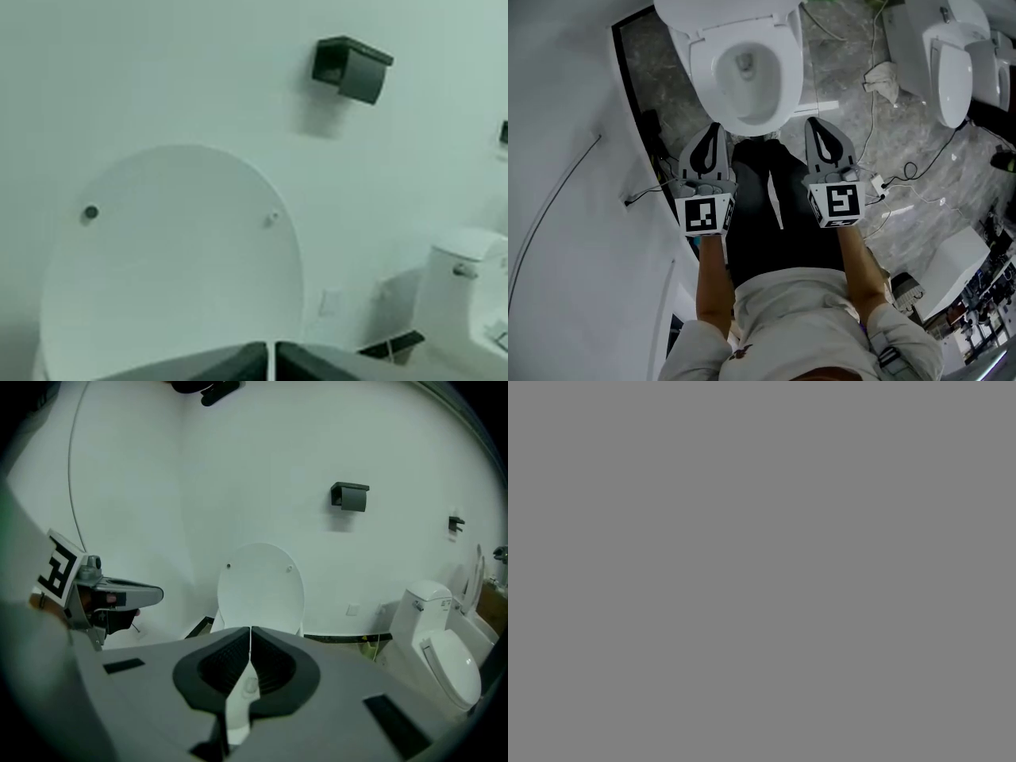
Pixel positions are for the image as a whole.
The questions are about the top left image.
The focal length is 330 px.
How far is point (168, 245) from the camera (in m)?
0.417
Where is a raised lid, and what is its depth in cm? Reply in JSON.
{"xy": [175, 261], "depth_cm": 42.1}
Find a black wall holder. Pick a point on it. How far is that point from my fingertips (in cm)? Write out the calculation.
Where the fingertips would meet: at (290, 334), depth ≈ 11.0 cm
Black wall holder: at (348, 66), depth ≈ 73.0 cm
Ahead = object depth - fingertip depth = 73.0 - 11.0 = 62.0 cm
Right of the fingertips ≈ 17.9 cm
Down from the fingertips ≈ -31.8 cm
Straight-line distance = √(ahead² + right² + down²) = √(62.0² + 17.9² + (-31.8)²) = 71.9 cm
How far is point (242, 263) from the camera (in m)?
0.470
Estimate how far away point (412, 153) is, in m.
1.063
